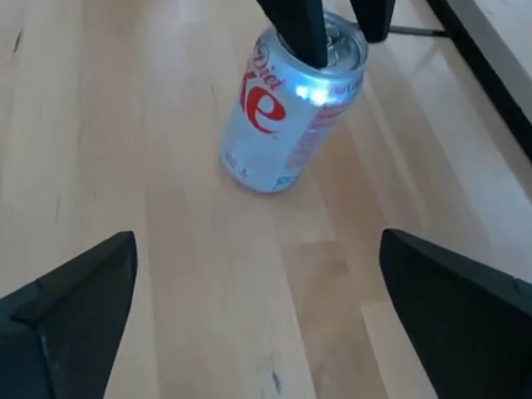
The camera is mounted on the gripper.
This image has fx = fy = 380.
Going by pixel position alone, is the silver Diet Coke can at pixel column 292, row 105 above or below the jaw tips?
In the photo, the silver Diet Coke can at pixel column 292, row 105 is above the jaw tips.
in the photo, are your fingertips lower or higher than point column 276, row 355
In the photo, the fingertips appear higher than point column 276, row 355.
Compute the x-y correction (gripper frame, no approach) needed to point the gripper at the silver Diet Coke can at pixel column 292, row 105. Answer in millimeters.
It's 28 millimeters to the right and 24 millimeters up in the gripper's frame.
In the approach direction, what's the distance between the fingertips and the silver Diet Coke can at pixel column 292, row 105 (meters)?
0.118 meters from the fingertips.
